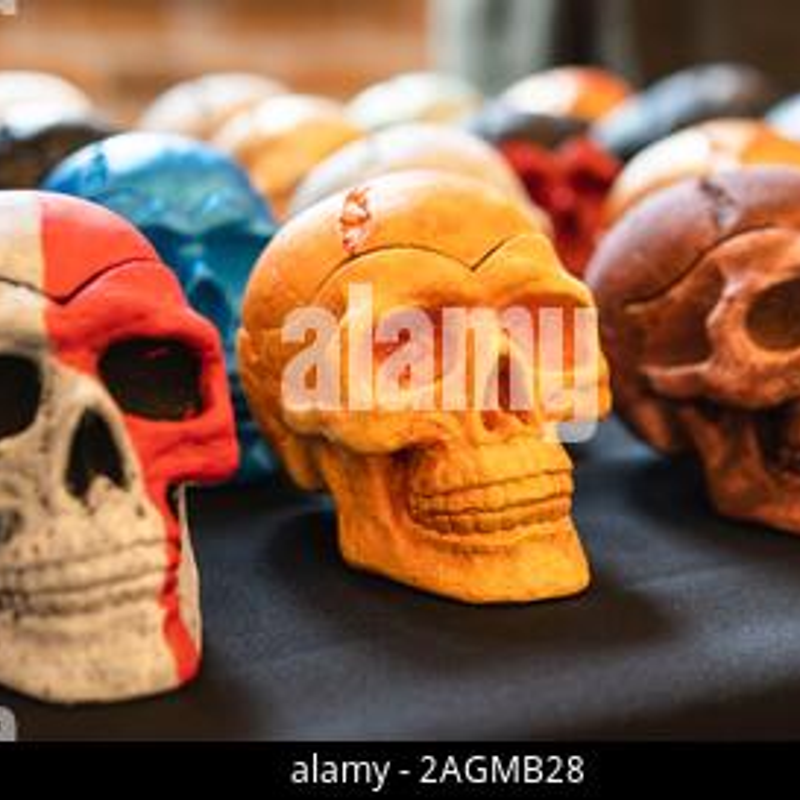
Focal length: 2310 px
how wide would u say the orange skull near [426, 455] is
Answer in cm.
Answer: 10.0
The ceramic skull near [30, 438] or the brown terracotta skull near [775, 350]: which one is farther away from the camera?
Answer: brown terracotta skull
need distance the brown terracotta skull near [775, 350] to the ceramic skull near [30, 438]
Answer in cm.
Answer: 25.2
